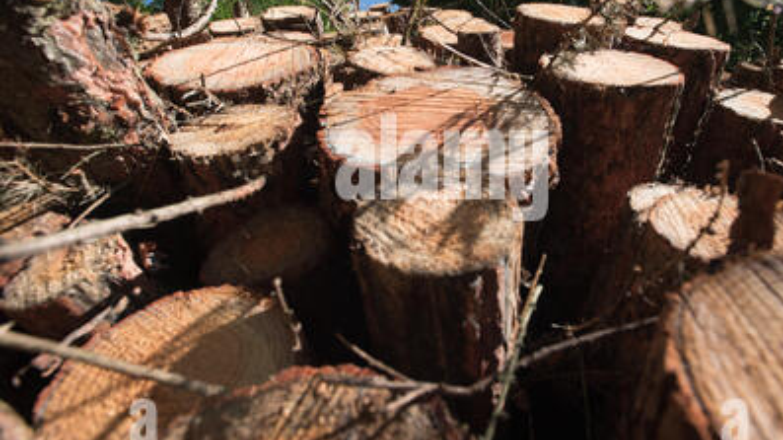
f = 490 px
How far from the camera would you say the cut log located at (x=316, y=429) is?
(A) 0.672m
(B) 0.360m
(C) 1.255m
(B) 0.360m
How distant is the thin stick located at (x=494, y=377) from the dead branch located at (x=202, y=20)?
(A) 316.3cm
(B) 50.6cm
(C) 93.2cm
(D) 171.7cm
(C) 93.2cm
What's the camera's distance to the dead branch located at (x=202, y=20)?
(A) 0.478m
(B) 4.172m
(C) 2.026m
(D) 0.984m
(D) 0.984m
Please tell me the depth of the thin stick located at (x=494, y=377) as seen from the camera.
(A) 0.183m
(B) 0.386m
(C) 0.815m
(B) 0.386m
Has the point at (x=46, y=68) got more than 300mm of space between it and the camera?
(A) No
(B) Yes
(B) Yes
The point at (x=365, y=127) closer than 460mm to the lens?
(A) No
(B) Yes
(A) No
